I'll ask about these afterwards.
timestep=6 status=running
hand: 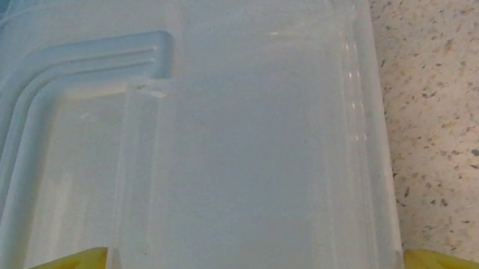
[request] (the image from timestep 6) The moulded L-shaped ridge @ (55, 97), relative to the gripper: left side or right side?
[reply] left
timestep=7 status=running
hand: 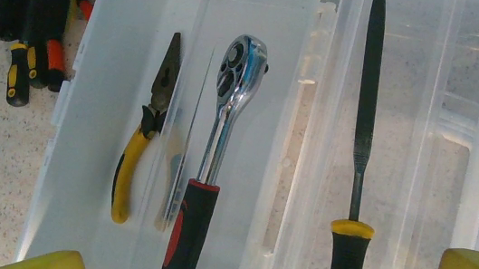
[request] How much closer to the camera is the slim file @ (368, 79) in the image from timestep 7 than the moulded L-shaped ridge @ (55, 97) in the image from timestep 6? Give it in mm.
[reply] 60 mm
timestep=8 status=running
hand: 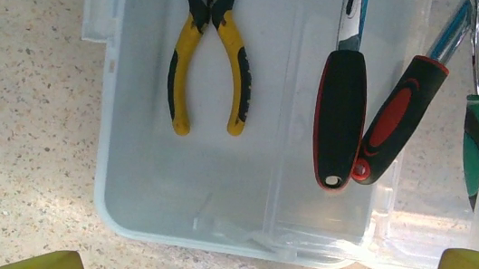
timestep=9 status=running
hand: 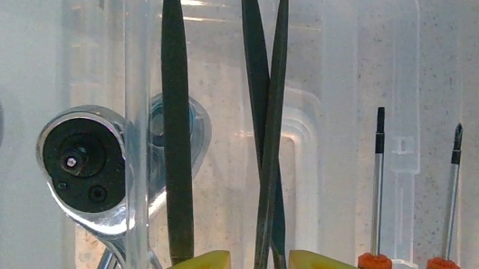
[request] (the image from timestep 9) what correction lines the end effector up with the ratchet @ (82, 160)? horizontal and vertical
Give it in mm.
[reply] 51 mm to the left, 21 mm up
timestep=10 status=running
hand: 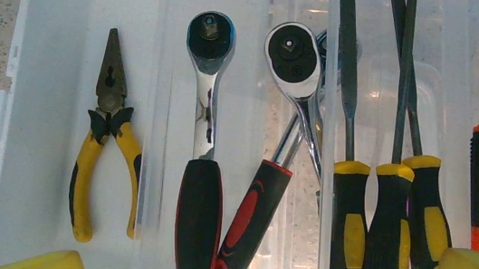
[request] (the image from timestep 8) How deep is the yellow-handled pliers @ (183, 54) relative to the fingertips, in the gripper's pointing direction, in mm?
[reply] 176 mm
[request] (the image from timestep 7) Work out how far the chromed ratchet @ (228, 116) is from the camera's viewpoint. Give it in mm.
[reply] 193 mm
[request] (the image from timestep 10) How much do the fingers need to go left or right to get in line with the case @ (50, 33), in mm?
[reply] 140 mm to the left
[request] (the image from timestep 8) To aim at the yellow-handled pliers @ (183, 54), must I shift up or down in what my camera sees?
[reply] up
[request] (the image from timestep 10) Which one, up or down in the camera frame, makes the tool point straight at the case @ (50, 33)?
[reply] up
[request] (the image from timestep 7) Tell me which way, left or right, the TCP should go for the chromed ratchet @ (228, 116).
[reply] left
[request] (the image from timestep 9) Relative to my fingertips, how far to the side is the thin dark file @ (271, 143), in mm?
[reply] 3 mm to the right
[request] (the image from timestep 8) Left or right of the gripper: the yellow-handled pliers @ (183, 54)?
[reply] left
